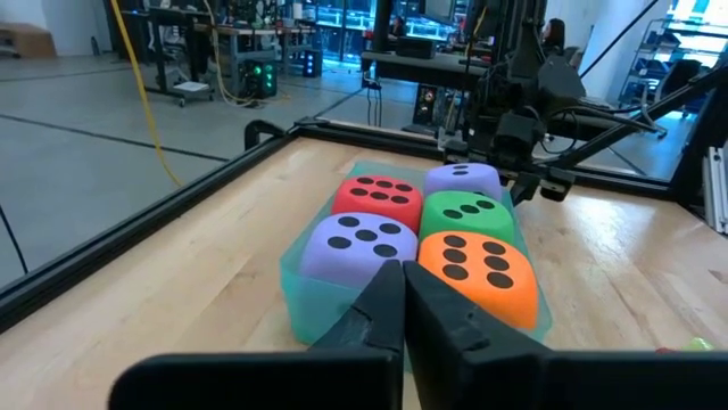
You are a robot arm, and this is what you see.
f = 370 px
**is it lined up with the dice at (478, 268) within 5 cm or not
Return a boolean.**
False

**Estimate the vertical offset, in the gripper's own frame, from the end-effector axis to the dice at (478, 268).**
70 mm down

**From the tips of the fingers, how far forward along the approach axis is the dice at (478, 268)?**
128 mm

